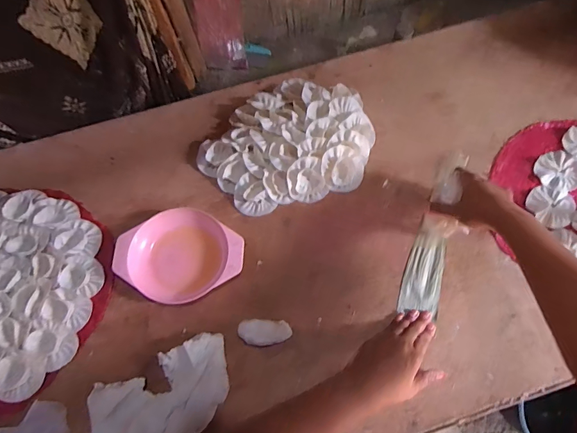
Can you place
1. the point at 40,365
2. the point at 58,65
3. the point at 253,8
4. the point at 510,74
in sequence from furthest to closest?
the point at 253,8
the point at 510,74
the point at 58,65
the point at 40,365

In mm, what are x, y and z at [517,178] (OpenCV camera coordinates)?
(385, -64, 620)

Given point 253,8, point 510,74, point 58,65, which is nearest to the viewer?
point 58,65

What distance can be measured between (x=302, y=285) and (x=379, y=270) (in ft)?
0.401

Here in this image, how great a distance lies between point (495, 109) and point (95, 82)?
700 millimetres

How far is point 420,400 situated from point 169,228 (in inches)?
17.58

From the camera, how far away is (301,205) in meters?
0.630

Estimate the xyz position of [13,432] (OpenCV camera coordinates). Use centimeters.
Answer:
(-36.4, 28.8, 51.3)

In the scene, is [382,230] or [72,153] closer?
[382,230]

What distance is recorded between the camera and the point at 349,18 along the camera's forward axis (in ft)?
2.923

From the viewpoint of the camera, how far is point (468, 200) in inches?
19.98

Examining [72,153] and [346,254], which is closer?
[346,254]

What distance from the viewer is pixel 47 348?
1.804ft

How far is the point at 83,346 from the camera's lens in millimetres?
559

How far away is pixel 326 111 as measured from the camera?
663mm

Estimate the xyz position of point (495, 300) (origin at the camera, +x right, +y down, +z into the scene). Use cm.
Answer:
(31.2, 12.7, 54.4)

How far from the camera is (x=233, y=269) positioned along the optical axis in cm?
56.7

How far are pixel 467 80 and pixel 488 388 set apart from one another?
545 mm

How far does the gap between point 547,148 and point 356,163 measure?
332mm

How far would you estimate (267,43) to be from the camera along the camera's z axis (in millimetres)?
865

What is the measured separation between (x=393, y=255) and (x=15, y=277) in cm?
57.0

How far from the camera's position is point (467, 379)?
506mm

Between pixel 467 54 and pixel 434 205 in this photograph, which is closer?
pixel 434 205
